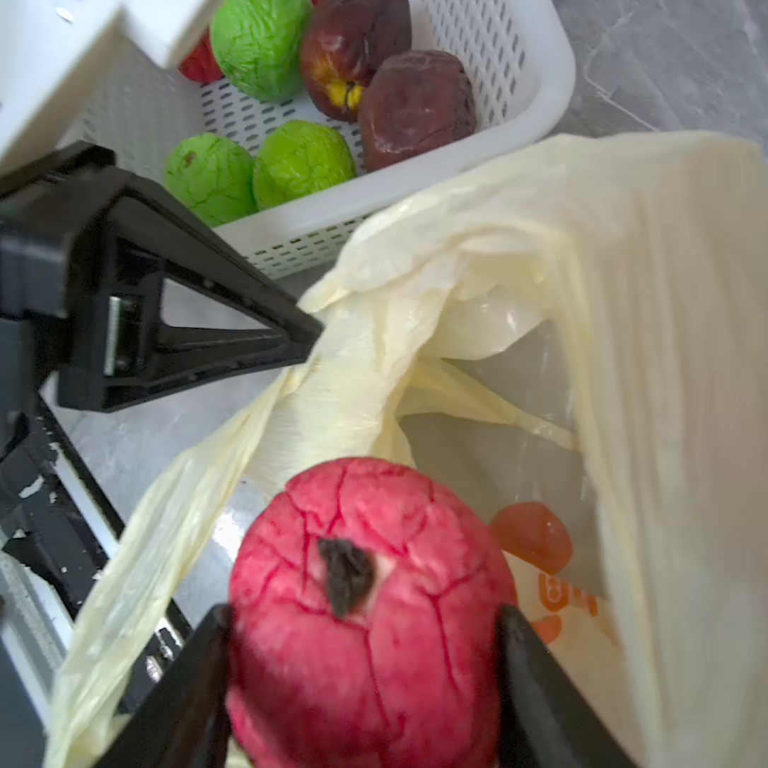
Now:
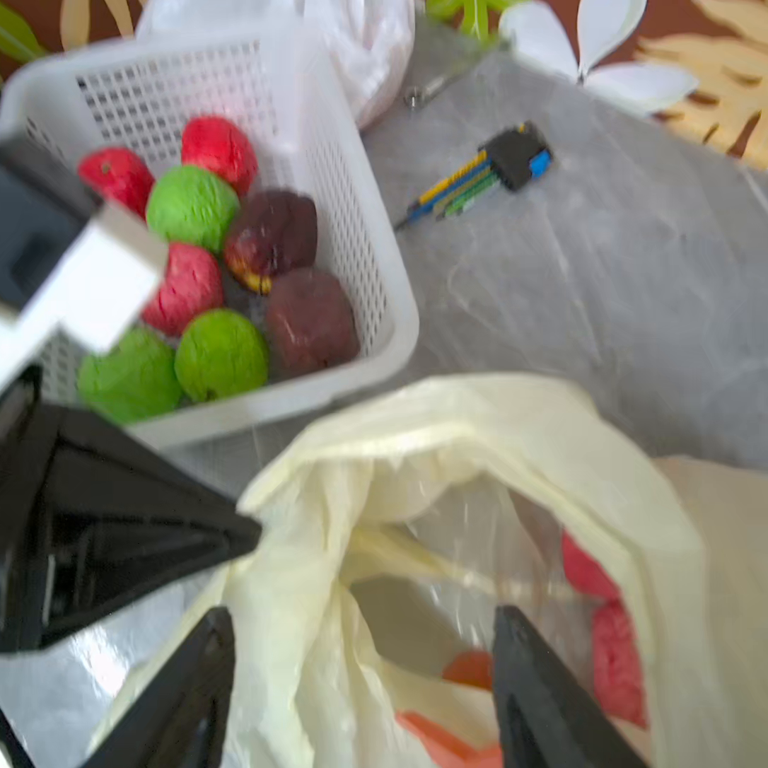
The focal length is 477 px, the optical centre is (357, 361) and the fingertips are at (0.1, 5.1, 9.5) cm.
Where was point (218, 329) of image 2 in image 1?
[299, 139]
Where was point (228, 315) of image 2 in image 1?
[309, 131]
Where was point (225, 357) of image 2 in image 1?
[307, 170]
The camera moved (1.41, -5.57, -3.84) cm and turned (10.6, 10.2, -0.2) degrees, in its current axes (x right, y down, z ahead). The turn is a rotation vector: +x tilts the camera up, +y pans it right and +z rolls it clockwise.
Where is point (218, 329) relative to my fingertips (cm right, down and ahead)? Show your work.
Same point in image 1: (299, 139)
Lens distortion: small, but non-square pixels can throw off triangulation
Estimated depth: about 32.3 cm
Right of the camera: about -9.4 cm
Down from the camera: about -2.0 cm
Offset = (right, down, depth) - fingertips = (-9.4, -2.0, 32.3) - (0.1, 5.1, 9.5) = (-9.5, -7.1, 22.8) cm
Would closing now pinch that exact spot? no
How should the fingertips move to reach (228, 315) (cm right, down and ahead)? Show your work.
Same point in image 1: (309, 131)
Lens distortion: small, but non-square pixels can throw off triangulation
Estimated depth: about 33.3 cm
Right of the camera: about -9.1 cm
Down from the camera: about -3.0 cm
Offset = (right, down, depth) - fingertips = (-9.1, -3.0, 33.3) - (0.1, 5.1, 9.5) = (-9.2, -8.1, 23.8) cm
Would closing now pinch that exact spot? no
